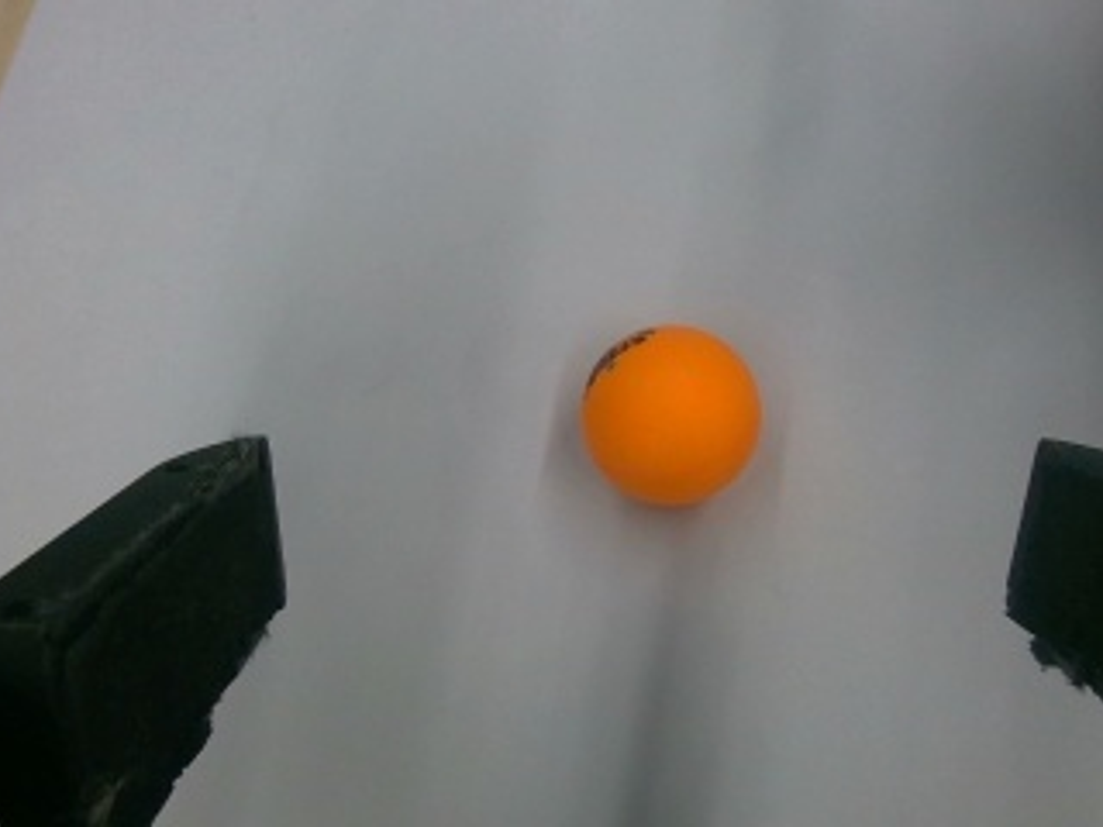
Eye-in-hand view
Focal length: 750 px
<question>With the gripper opened to 7 cm, will the orange ball fit between the fingers?</question>
<answer>Yes</answer>
<question>What depth would a depth sensor at the camera report for the orange ball (centimeters)? Digits only.</question>
<answer>15</answer>
